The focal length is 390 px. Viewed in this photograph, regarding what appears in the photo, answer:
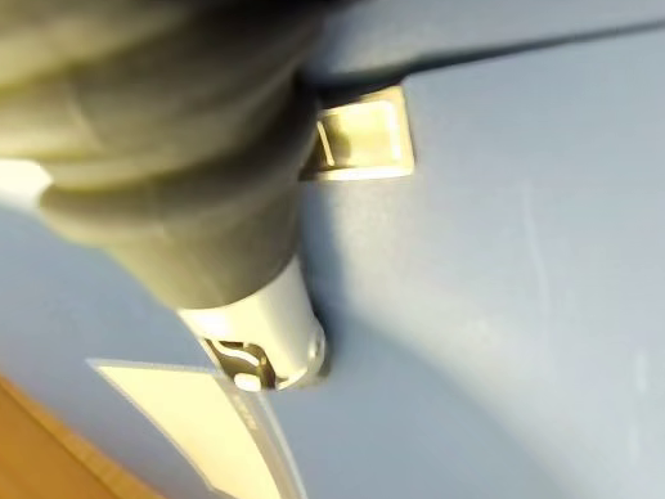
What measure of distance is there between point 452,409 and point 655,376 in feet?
0.137

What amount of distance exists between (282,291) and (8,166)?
88 mm

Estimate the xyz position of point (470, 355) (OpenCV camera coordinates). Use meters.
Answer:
(0.029, 0.023, 0.086)

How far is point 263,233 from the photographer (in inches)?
2.70

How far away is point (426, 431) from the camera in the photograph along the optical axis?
107 millimetres

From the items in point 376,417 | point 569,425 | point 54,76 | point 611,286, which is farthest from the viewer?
point 376,417

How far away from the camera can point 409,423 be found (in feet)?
0.356

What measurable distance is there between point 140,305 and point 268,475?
0.106m

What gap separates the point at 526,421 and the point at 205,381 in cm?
10.3

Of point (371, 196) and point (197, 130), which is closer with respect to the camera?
point (197, 130)

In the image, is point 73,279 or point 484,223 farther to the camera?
point 73,279

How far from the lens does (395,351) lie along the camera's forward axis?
93mm

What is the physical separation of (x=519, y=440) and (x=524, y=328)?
3.5cm

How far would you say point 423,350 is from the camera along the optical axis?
0.090m

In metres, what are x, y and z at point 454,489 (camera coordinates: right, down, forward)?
(0.037, 0.074, 0.123)

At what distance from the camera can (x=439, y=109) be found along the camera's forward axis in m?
0.057

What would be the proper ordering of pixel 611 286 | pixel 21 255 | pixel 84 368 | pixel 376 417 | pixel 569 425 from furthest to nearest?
pixel 84 368 > pixel 21 255 > pixel 376 417 > pixel 569 425 > pixel 611 286

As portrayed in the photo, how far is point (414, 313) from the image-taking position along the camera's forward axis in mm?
85

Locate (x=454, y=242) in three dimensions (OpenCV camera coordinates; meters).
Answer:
(0.022, -0.001, 0.071)

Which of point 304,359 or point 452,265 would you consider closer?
point 452,265

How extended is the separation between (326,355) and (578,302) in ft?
0.190

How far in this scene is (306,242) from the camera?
0.264 feet

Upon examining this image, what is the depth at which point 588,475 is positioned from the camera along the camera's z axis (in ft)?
0.311
